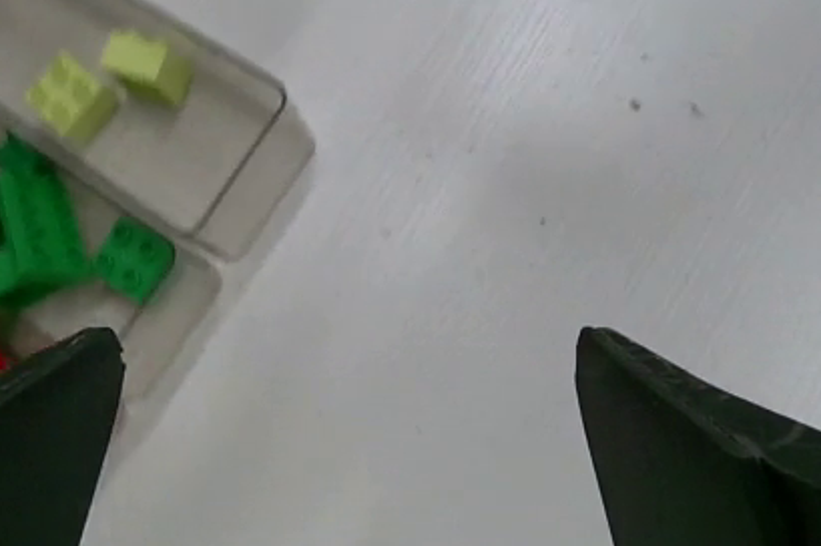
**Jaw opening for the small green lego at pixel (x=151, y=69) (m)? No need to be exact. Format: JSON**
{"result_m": 0.03}

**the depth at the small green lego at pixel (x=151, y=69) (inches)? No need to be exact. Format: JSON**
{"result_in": 15}

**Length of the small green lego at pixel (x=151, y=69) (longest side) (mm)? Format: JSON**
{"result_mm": 44}

